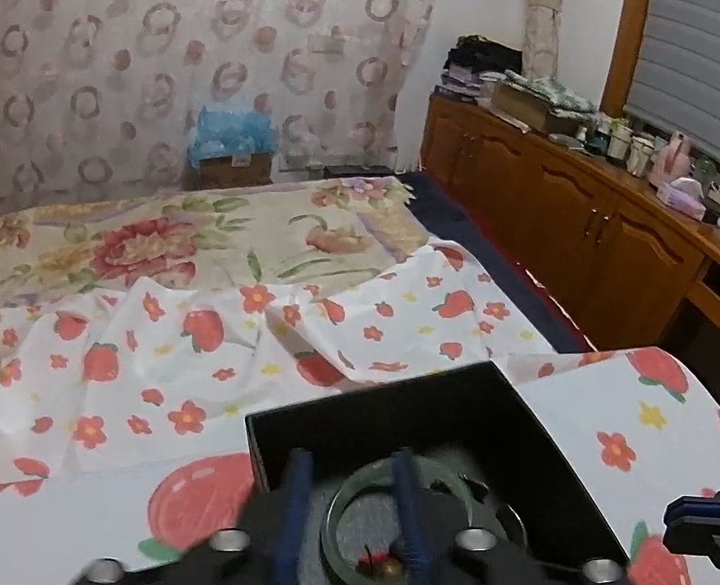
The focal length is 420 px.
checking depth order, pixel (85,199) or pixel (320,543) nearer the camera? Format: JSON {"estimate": "pixel (320,543)"}
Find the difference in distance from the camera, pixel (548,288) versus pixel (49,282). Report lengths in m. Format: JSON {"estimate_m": 0.75}
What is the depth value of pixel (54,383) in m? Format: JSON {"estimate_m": 0.50}
